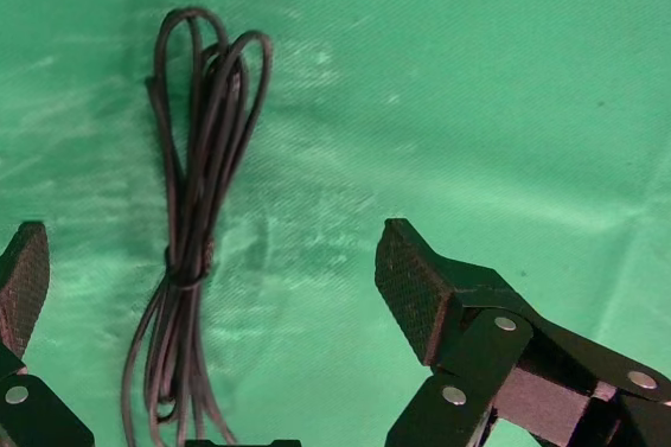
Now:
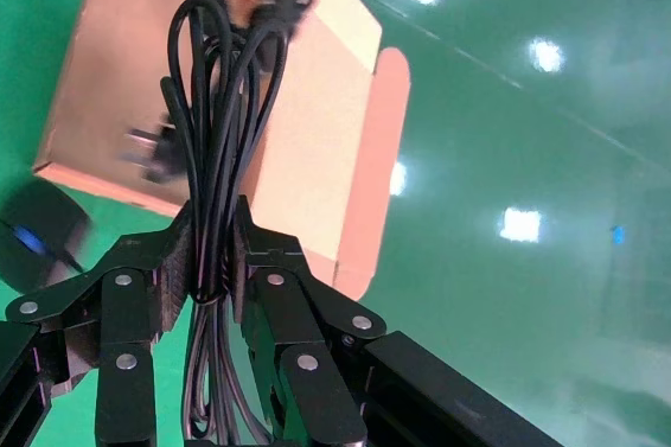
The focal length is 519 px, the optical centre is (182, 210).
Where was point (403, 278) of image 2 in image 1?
out of view
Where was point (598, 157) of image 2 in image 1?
out of view
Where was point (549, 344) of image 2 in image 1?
out of view
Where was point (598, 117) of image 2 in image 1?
out of view
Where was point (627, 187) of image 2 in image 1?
out of view
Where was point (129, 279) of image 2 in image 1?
on the gripper
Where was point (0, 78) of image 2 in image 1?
out of view
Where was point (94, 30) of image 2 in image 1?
out of view
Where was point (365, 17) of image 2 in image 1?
out of view
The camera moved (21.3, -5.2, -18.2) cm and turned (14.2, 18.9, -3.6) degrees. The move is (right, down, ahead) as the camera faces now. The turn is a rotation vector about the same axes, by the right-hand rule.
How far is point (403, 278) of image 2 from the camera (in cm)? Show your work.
In image 1: out of view, so can't triangulate
Estimated depth: about 62.0 cm
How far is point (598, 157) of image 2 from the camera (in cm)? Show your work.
In image 1: out of view, so can't triangulate
Estimated depth: about 82.3 cm
